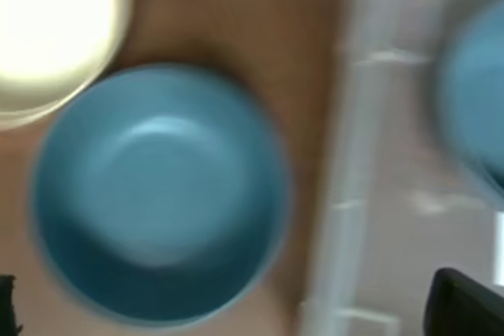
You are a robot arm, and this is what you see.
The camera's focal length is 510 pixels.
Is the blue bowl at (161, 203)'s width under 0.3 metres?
Yes.
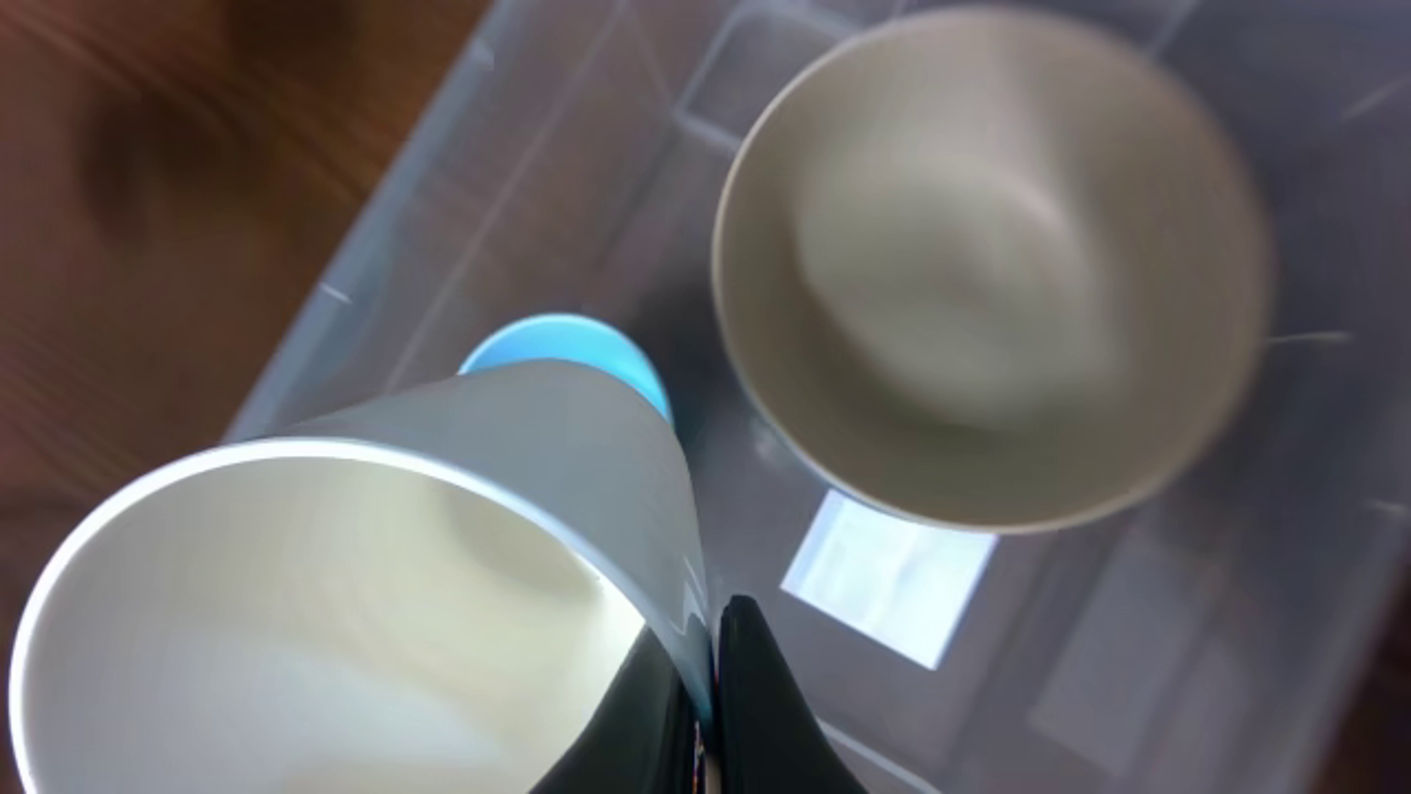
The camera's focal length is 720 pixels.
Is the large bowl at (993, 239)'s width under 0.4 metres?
Yes.
